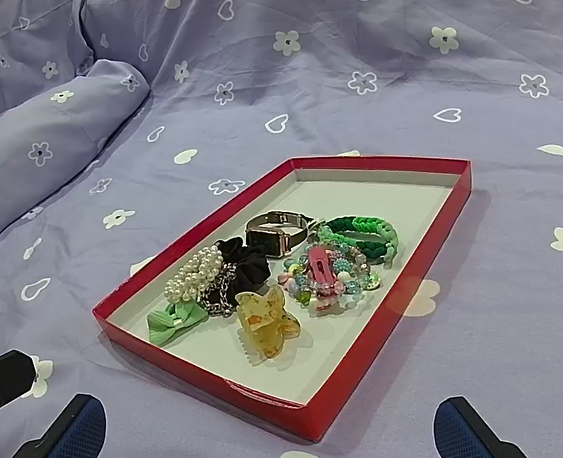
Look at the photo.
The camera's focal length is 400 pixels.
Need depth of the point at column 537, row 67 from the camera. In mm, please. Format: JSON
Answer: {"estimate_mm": 441}
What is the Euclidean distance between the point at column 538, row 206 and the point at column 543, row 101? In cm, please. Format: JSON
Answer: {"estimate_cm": 22.8}
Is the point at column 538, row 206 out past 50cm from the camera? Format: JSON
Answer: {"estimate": false}
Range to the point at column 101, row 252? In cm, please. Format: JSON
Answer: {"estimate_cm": 41.2}
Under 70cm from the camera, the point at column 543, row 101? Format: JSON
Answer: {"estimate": true}
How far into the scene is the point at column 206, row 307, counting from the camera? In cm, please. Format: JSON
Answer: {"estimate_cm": 28.7}
